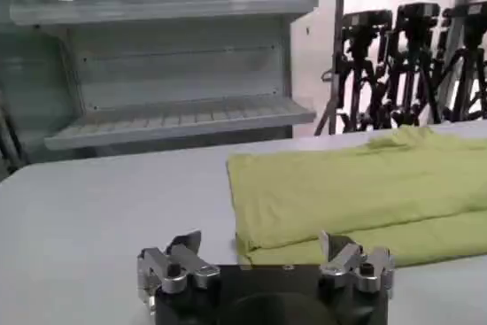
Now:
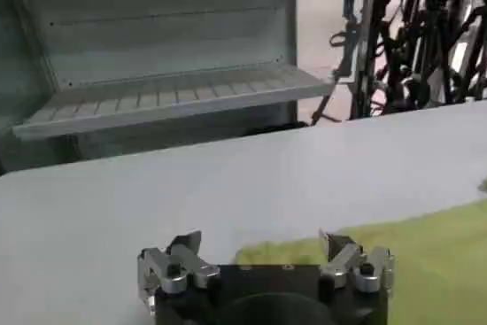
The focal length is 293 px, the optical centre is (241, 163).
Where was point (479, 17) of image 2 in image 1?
[461, 57]
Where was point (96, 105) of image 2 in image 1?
[113, 124]
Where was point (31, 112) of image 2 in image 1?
[61, 128]
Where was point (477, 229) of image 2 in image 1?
[340, 204]
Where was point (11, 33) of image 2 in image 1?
[54, 67]
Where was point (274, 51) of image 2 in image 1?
[271, 85]
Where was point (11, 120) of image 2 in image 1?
[44, 134]
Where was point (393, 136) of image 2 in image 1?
[324, 148]
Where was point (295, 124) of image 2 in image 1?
hidden
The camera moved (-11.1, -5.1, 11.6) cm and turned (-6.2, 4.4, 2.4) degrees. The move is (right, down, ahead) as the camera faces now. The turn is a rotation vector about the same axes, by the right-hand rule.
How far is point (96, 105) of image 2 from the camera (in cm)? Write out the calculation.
In image 1: (113, 124)
Lens distortion: small
Without the rotation = (113, 124) rotated by (6.2, -4.4, -2.4) degrees = (80, 95)
Disparity in x = 80 - 96 = -16 px
Pixels from centre = 80 - 241 = -161 px
Depth = (focal length * move right - pixels from centre * move ahead) / disparity = (293 * (-11.1) - (-161) * 11.6) / (-16) = (-3252.3 - (-1867.6)) / (-16) = -1384.7 / (-16) = 86.5 cm
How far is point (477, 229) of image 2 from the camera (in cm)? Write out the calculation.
In image 1: (340, 204)
Lens distortion: small
Without the rotation = (340, 204) rotated by (6.2, -4.4, -2.4) degrees = (316, 168)
Disparity in x = 316 - 477 = -161 px
Pixels from centre = 316 - 241 = 75 px
Depth = (focal length * move right - pixels from centre * move ahead) / disparity = (293 * (-11.1) - 75 * 11.6) / (-161) = (-3252.3 - 870) / (-161) = -4122.3 / (-161) = 25.6 cm
